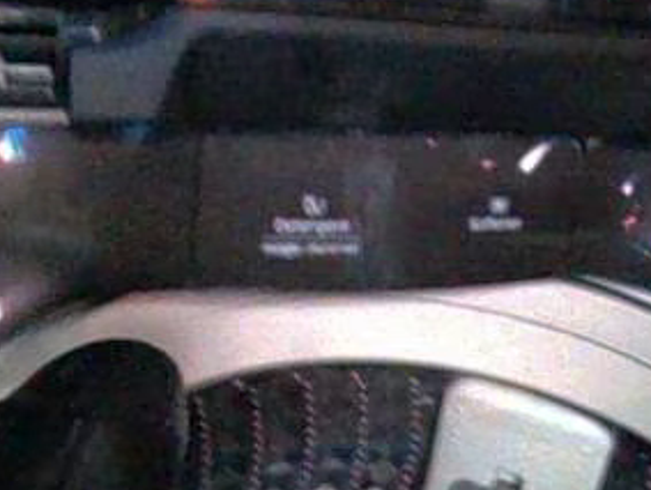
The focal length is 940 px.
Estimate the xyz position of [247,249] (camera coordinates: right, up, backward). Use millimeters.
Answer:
(-31, -2, -381)

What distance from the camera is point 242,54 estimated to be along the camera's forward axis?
337 millimetres

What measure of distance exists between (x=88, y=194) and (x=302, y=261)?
0.09 meters

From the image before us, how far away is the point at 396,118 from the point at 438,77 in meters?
0.02

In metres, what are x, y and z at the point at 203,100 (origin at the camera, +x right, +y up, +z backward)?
(-0.043, 0.052, -0.344)

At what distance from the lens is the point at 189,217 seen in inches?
14.44

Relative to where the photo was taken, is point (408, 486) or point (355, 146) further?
point (408, 486)

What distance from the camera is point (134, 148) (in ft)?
1.13

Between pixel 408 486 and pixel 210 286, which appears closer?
pixel 210 286

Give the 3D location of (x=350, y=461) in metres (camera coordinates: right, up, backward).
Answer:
(0.016, -0.131, -0.564)

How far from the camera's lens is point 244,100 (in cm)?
34.9

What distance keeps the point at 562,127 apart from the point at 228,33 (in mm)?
149

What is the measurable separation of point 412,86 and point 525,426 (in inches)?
9.07

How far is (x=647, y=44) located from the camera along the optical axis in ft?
1.26

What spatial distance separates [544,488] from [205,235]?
281mm

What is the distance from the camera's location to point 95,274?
360 millimetres

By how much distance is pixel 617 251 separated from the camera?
0.43m

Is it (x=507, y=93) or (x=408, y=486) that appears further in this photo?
(x=408, y=486)

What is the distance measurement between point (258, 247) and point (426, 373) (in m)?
0.17

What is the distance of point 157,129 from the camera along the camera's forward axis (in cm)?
34.5

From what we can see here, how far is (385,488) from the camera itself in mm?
583
